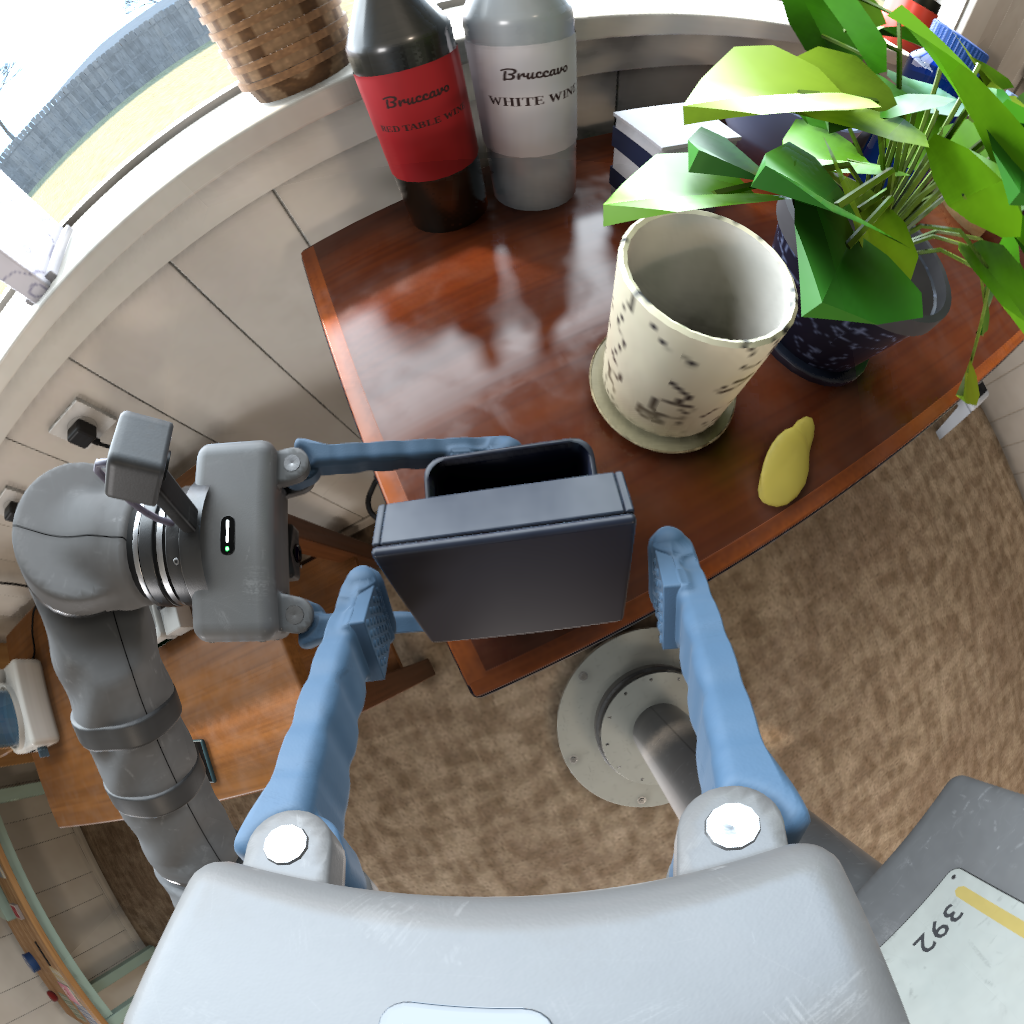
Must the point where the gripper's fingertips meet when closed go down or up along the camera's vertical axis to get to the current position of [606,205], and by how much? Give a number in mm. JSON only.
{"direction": "up", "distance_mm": 123}

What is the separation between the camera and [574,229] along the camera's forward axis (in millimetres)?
322

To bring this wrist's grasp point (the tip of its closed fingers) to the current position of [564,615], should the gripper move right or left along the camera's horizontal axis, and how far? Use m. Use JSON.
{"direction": "right", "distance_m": 0.019}

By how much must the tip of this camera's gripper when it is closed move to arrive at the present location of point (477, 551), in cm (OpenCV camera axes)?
(-1.3, -1.7, -3.4)

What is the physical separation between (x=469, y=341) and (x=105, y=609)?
0.949 feet

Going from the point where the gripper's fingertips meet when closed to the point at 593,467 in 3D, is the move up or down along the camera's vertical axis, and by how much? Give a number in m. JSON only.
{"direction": "up", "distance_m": 0.050}

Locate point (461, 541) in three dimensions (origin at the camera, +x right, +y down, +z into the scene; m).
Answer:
(-0.016, 0.009, 0.138)

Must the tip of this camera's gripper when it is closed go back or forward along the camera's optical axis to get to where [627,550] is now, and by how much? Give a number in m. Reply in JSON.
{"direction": "back", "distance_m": 0.030}

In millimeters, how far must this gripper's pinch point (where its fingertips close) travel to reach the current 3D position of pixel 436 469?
84

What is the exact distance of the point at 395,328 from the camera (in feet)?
1.035

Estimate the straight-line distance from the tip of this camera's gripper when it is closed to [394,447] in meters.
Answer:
0.105

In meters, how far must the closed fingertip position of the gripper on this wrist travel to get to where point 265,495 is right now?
0.127

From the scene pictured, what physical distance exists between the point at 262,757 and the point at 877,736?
1731 millimetres

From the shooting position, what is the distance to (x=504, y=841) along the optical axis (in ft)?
3.653

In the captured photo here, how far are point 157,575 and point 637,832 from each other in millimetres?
1416

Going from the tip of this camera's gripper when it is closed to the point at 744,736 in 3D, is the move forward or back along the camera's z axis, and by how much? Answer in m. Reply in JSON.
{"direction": "back", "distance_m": 0.101}

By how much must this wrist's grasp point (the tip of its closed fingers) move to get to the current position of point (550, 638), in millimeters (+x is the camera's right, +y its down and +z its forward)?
(21, 46, 84)

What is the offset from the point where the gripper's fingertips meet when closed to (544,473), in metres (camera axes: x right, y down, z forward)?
(0.017, -0.051, 0.087)

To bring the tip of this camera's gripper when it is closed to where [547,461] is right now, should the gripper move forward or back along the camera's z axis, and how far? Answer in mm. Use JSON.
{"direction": "forward", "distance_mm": 66}

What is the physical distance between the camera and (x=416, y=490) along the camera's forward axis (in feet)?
0.938
